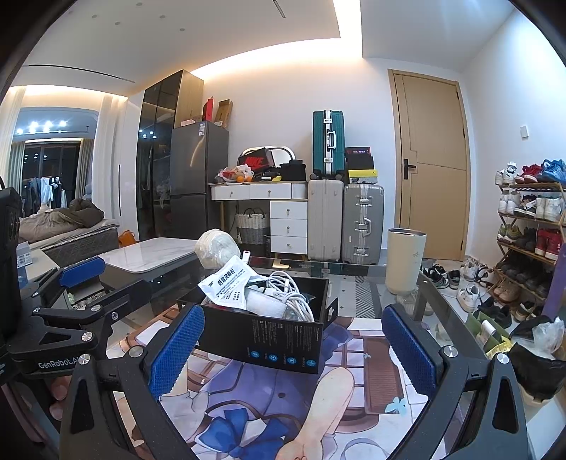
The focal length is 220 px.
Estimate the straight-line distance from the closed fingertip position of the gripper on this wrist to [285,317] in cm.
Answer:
10.4

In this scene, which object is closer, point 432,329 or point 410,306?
point 432,329

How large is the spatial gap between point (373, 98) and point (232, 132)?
5.491 ft

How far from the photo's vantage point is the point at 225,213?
2219 mm

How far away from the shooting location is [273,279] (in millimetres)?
300

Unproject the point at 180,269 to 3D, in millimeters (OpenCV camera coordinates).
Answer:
(-317, 69, 551)

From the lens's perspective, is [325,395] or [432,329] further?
[432,329]

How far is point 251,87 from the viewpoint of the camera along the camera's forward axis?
6.871 ft

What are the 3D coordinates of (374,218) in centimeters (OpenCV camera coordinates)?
(65.6, -21.7, 167.0)

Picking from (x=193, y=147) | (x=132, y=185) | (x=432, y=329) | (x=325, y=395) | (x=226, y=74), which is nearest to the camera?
(x=325, y=395)

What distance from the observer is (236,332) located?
0.219 m

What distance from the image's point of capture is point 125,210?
2.481 meters

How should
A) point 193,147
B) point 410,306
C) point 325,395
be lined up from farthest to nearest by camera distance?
1. point 193,147
2. point 410,306
3. point 325,395

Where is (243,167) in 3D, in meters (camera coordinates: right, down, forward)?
(-0.493, -0.771, 2.014)

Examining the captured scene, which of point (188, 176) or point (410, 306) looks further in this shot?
point (188, 176)

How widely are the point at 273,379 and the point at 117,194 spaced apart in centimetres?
364.2

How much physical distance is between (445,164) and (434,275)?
1281 mm

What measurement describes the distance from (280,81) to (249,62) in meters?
0.598

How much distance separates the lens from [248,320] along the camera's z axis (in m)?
0.211

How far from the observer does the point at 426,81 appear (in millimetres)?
1570

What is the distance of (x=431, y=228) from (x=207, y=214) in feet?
7.709

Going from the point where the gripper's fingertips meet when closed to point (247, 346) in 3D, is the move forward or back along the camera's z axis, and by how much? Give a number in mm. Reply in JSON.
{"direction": "forward", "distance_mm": 92}

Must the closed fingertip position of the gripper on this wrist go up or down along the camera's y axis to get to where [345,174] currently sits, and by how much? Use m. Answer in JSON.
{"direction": "up", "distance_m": 0.645}

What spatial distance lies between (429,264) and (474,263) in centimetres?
49.1

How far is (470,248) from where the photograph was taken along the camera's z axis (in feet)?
6.113

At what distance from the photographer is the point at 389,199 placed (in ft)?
6.721

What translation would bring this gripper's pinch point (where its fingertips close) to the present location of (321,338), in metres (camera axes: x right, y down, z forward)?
(0.026, 0.056, 0.071)
